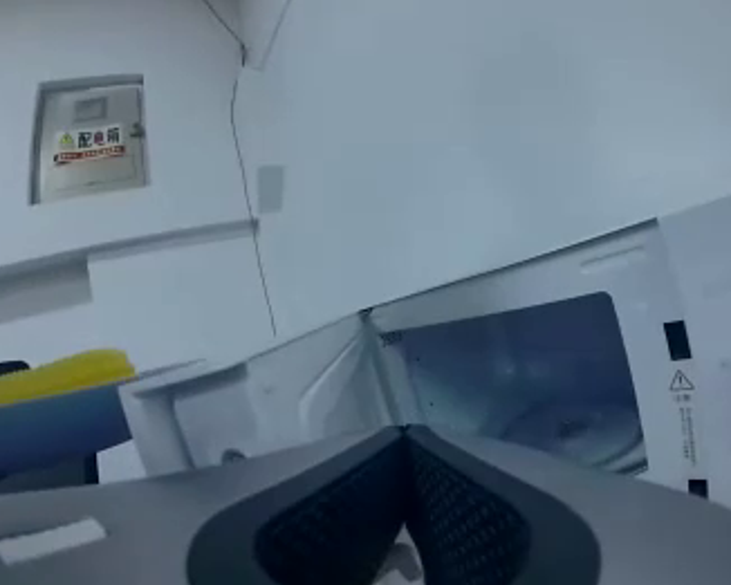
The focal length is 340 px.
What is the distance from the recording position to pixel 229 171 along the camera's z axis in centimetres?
133.5

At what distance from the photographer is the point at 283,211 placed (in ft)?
4.429

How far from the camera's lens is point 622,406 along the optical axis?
0.320m

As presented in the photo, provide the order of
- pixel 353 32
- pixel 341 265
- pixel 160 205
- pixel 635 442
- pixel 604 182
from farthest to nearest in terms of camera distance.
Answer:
1. pixel 160 205
2. pixel 341 265
3. pixel 353 32
4. pixel 604 182
5. pixel 635 442

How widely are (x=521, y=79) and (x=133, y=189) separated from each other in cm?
137.3

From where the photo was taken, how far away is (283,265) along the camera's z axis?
1381 mm

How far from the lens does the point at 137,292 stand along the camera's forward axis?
1.159 meters

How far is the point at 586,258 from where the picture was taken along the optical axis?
17.0 cm

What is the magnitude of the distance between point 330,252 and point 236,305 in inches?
19.04

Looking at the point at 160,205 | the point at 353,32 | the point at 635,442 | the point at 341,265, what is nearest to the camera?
the point at 635,442

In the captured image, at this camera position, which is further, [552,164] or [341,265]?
[341,265]

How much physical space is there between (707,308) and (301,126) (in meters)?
1.175

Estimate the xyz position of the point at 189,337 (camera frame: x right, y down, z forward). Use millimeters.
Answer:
(-652, 171, 1207)

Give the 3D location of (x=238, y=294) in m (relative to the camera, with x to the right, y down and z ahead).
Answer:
(-0.496, 0.013, 1.309)

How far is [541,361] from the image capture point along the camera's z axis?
1.434ft

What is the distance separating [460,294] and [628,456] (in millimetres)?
226

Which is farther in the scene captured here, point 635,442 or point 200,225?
point 200,225

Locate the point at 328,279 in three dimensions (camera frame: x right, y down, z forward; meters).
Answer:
(-0.124, -0.044, 1.133)

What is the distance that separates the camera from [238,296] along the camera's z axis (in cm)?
130.7

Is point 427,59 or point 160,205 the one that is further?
point 160,205

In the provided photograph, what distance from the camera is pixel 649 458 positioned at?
15.4 centimetres

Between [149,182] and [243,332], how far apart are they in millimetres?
700

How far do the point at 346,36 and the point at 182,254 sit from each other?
0.965 m
